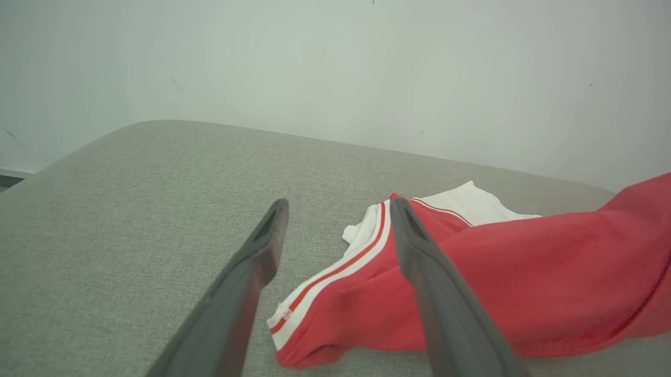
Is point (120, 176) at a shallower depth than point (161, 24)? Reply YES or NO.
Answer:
YES
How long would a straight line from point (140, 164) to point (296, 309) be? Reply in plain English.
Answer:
My estimate is 0.274 meters.
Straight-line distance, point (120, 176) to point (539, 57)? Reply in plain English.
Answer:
Just about 0.803 meters.
